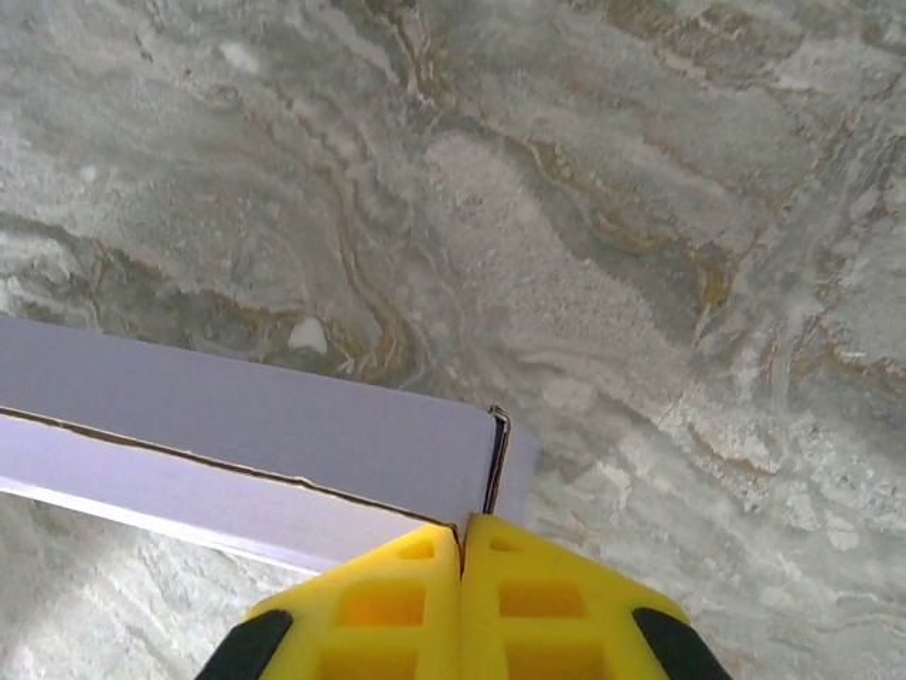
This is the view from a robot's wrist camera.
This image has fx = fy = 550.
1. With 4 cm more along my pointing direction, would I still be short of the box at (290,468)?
no
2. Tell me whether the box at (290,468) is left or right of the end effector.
left
